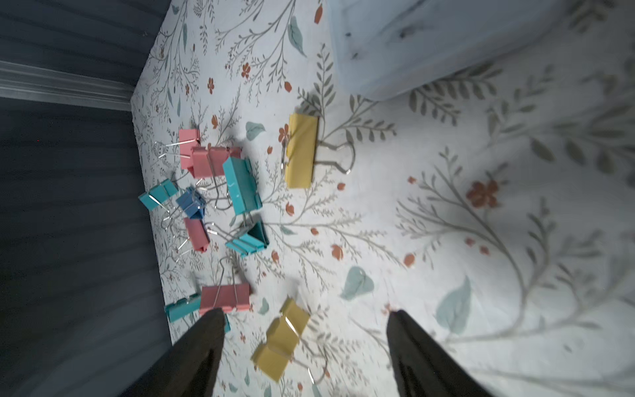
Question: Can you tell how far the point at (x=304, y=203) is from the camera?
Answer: The point at (x=304, y=203) sits about 7.4 in away.

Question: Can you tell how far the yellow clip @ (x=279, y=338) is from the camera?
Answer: The yellow clip @ (x=279, y=338) sits about 6.9 in away.

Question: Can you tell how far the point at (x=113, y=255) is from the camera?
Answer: The point at (x=113, y=255) sits about 19.6 in away.

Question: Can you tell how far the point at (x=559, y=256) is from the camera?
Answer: The point at (x=559, y=256) sits about 3.6 in away.

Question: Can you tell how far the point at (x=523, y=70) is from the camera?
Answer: The point at (x=523, y=70) sits about 3.7 in away.

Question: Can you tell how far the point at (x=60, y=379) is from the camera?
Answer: The point at (x=60, y=379) sits about 16.7 in away.

